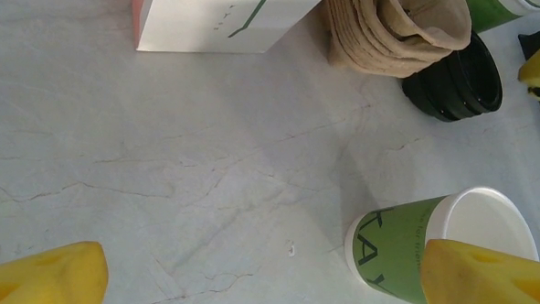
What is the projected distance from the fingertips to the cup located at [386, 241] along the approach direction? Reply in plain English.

About 12.3 centimeters, forward only.

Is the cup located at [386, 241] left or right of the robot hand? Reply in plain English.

Confirmed: right.

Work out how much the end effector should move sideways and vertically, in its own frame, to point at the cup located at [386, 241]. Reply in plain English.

Shift 8.9 centimeters to the right and 11.4 centimeters down.

